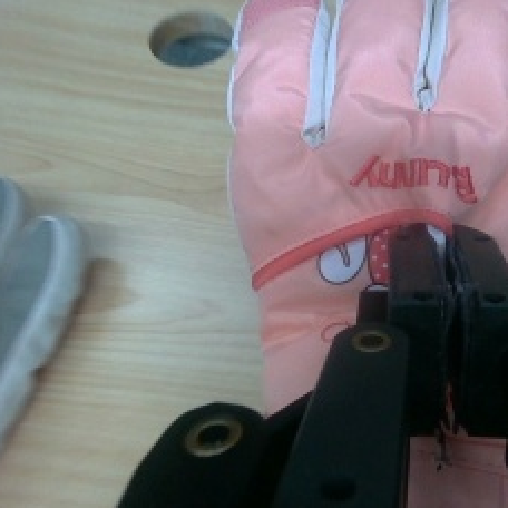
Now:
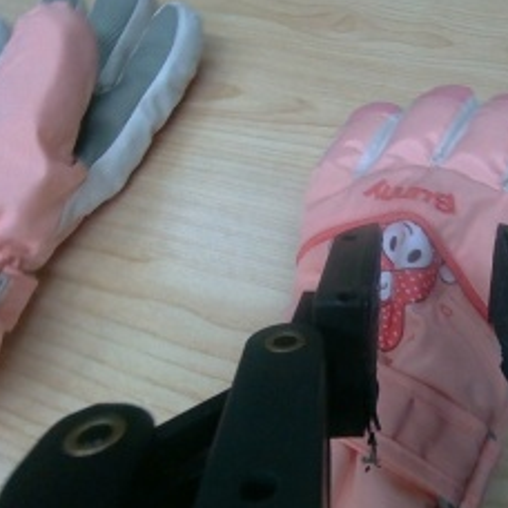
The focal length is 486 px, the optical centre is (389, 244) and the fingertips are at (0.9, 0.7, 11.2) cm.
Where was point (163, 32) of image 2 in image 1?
[38, 255]
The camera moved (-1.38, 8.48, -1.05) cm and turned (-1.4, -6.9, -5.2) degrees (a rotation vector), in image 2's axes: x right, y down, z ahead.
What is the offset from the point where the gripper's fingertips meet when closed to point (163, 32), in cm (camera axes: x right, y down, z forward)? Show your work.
Same point in image 1: (38, 255)
Lens distortion: small
Without the rotation = (38, 255) rotated by (1.4, 6.9, 5.2) degrees = (121, 216)
Shift in y = 216 - 32 = 184 px
Pixels from centre = 216 - 244 = -28 px
Depth = (focal length * move down - pixels from centre * move ahead) / shift = (486 * 8.48 - (-28) * (-1.05)) / 184 = (4121.28 - 29.4) / 184 = 4091.88 / 184 = 22.2 cm
Right of the camera = (x - centre x) * depth / focal length = (163 - 389) * 22.2 / 486 = -10.3 cm
Down from the camera = (y - centre y) * depth / focal length = (32 - 244) * 22.2 / 486 = -9.7 cm
Offset = (right, down, depth) - fingertips = (-10.3, -9.7, 22.2) - (0.9, 0.7, 11.2) = (-11.2, -10.4, 11.0) cm
Is that point where the fingertips would close? no
